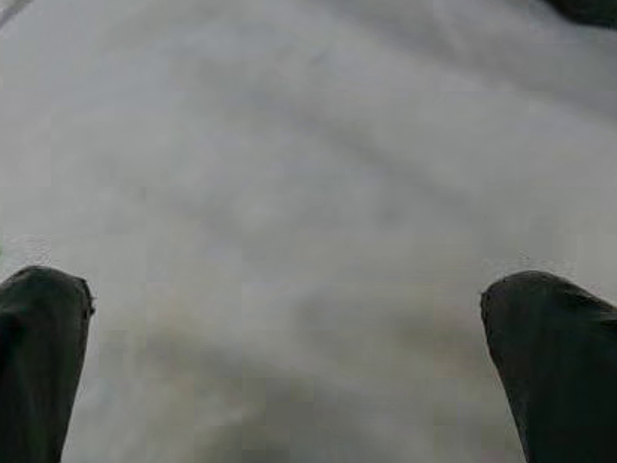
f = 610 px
Between the spot at pixel (278, 401) and the spot at pixel (436, 200), the lens is nearest to the spot at pixel (278, 401).
The camera sees the spot at pixel (212, 220) at a depth of 153 millimetres.
The actual distance between the spot at pixel (278, 401) and the spot at pixel (422, 124) is close to 85 millimetres.
The camera sees the spot at pixel (422, 124) at a depth of 168 millimetres.
From the viewpoint of this photo, the spot at pixel (73, 23) is 259 millimetres away.
Measured from the camera, the spot at pixel (321, 221) is 148 millimetres away.
The spot at pixel (308, 144) has a depth from the camera of 167 millimetres.
